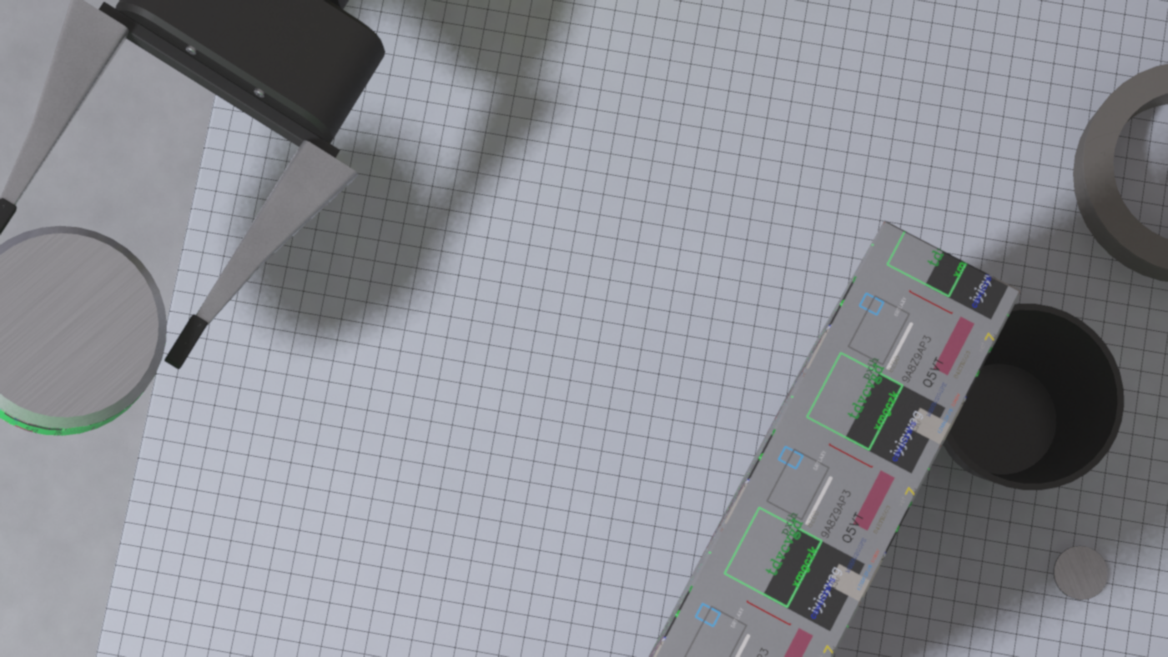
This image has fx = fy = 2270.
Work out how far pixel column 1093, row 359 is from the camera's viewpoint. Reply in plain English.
The depth is 103.2 cm.

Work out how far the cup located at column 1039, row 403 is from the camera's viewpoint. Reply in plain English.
The depth is 108.9 cm.

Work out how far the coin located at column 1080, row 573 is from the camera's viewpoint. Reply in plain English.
The depth is 107.6 cm.

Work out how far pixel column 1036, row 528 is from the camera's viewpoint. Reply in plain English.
The depth is 108.2 cm.

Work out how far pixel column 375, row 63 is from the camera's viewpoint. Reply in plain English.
The depth is 100.3 cm.

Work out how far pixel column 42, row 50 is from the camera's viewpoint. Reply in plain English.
The depth is 197.6 cm.

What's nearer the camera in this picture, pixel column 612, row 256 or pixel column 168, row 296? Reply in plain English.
Pixel column 612, row 256 is closer.

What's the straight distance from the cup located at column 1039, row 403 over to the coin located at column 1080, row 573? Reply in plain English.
Just about 8.2 cm.

